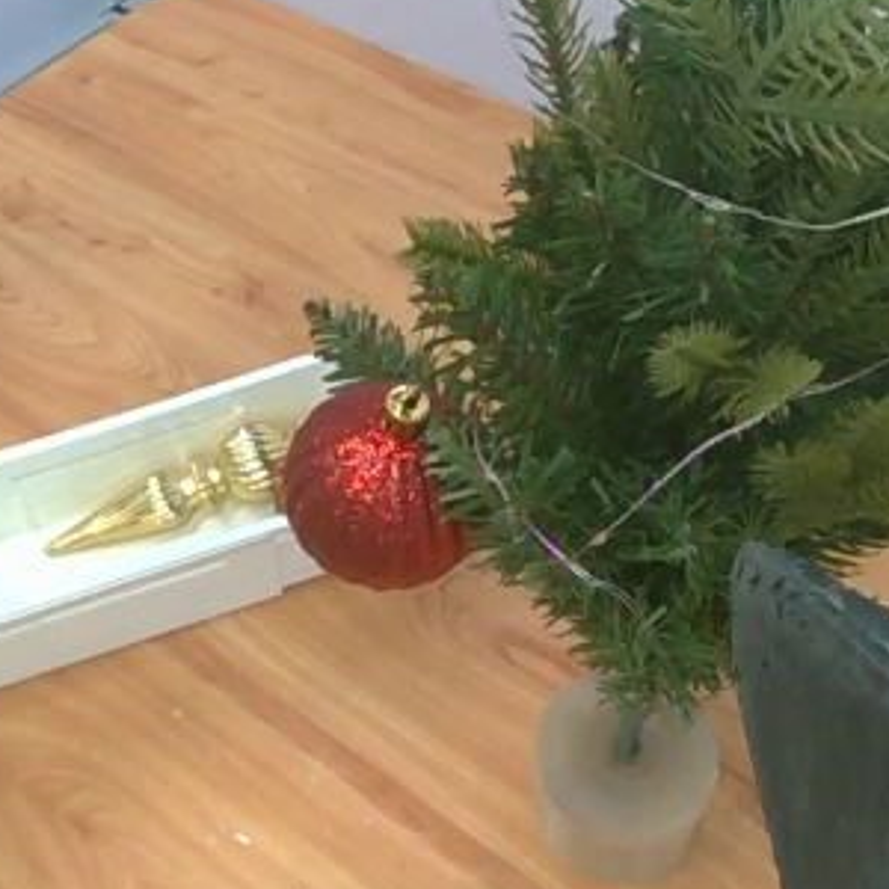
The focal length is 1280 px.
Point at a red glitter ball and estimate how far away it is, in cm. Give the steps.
Pixel: (374, 531)
Endpoints: (337, 392), (395, 588)
Apparent span = sqrt((395 - 337)^2 + (588 - 392)^2) = 204 px
True span: about 5.5 cm
Depth = focal length * true span / apparent span = 1280 * 5.5 / 204 = 34.5 cm
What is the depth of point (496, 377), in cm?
30.9
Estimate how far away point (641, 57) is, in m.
0.29
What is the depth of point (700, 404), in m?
0.30
